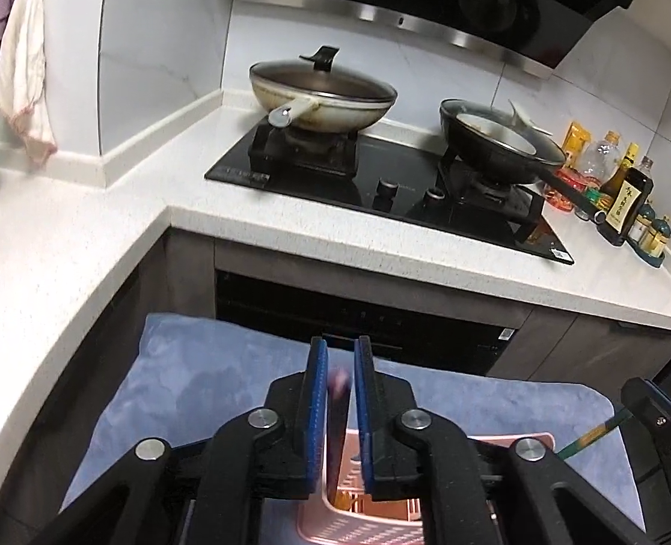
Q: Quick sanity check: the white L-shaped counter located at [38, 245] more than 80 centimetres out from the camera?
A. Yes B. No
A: B
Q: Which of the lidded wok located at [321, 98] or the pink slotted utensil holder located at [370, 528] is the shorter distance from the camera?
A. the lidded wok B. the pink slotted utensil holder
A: B
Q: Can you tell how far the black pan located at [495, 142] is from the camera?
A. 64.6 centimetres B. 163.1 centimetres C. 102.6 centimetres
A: A
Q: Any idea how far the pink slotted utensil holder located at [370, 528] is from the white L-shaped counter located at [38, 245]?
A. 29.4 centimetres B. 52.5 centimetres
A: B
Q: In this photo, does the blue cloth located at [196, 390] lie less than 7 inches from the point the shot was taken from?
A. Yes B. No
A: B
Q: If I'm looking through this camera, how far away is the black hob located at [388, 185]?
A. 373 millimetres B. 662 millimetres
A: B
